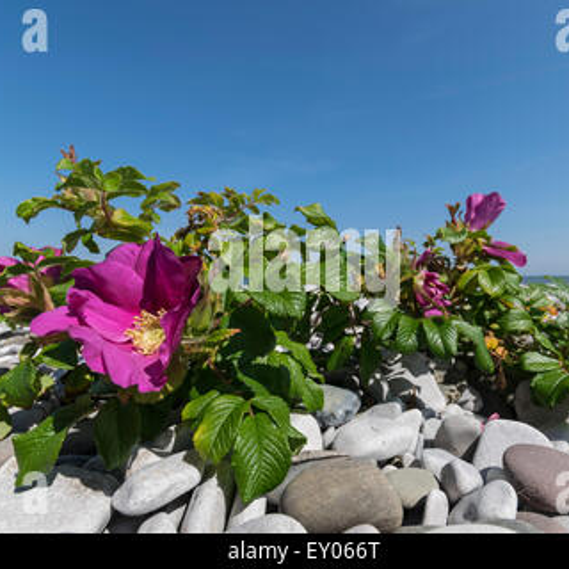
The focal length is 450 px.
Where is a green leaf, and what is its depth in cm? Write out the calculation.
Location: (260, 456)
Opposite edges: (249, 502), (264, 413)
Apparent size = sqrt((264 - 249)^2 + (502 - 413)^2) = 90 px
Physical size ≈ 4.9 cm
Distance = focal length * physical size / apparent size = 450 * 4.9 / 90 = 24.5 cm
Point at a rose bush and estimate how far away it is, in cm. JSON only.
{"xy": [267, 336], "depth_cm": 28.2}
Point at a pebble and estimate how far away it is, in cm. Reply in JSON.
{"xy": [34, 505], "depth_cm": 26.2}
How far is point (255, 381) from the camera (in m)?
0.286
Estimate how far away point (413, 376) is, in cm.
42.0
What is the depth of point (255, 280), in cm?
26.9
